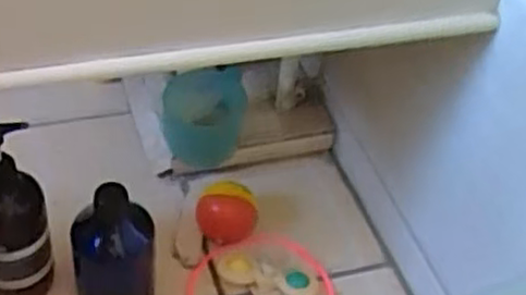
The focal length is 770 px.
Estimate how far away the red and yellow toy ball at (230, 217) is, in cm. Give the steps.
Edges: (226, 180), (226, 246)
Actual size ≈ 7.3 cm
Size in pixels = 246 - 180 = 66 px
Depth = focal length × actual size / size in pixels = 770 × 7.3 / 66 = 85.2 cm
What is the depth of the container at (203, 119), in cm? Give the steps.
Edges: (203, 68), (203, 170)
Actual size ≈ 12.3 cm
Size in pixels = 170 - 68 = 102 px
Depth = focal length × actual size / size in pixels = 770 × 12.3 / 102 = 92.9 cm
